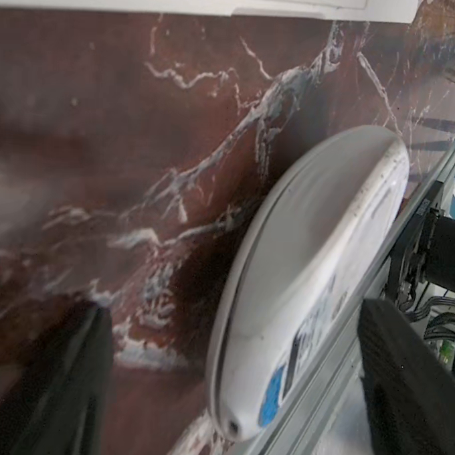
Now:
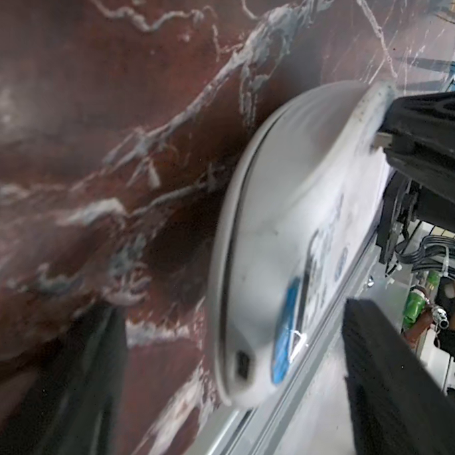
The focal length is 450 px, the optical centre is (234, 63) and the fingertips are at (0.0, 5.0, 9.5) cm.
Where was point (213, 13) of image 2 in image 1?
[236, 74]
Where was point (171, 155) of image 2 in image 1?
[197, 194]
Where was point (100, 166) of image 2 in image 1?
[142, 199]
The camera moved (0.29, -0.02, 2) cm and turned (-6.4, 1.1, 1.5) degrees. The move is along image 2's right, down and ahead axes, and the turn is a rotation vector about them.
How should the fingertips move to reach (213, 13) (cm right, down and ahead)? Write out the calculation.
Match in image 1: (236, 74)
Lens distortion: small
Without the rotation = (236, 74) rotated by (6.4, -1.1, -1.5) degrees = (227, 24)
Disparity in x = 227 - 213 = 14 px
Pixels from centre = 227 - 234 = -7 px
Depth = (focal length * move right - pixels from centre * move ahead) / disparity = (450 * 0.29 - (-7) * 2) / 14 = (130.5 - (-14)) / 14 = 144.5 / 14 = 10.3 cm
Right of the camera = (x - centre x) * depth / focal length = (213 - 234) * 10.3 / 450 = -0.5 cm
Down from the camera = (y - centre y) * depth / focal length = (13 - 63) * 10.3 / 450 = -1.1 cm
Offset = (right, down, depth) - fingertips = (-0.5, -1.1, 10.3) - (0.0, 5.0, 9.5) = (-0.5, -6.1, 0.8) cm
Would closing now pinch that exact spot? no
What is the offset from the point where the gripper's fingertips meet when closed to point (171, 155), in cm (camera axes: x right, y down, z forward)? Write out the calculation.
Match in image 1: (197, 194)
Lens distortion: small
Without the rotation = (197, 194) rotated by (6.4, -1.1, -1.5) degrees = (192, 142)
Disparity in x = 192 - 171 = 21 px
Pixels from centre = 192 - 234 = -42 px
Depth = (focal length * move right - pixels from centre * move ahead) / disparity = (450 * 0.29 - (-42) * 2) / 21 = (130.5 - (-84)) / 21 = 214.5 / 21 = 10.2 cm
Right of the camera = (x - centre x) * depth / focal length = (171 - 234) * 10.2 / 450 = -1.4 cm
Down from the camera = (y - centre y) * depth / focal length = (155 - 63) * 10.2 / 450 = 2.1 cm
Offset = (right, down, depth) - fingertips = (-1.4, 2.1, 10.2) - (0.0, 5.0, 9.5) = (-1.4, -2.9, 0.7) cm
Would closing now pinch that exact spot? no
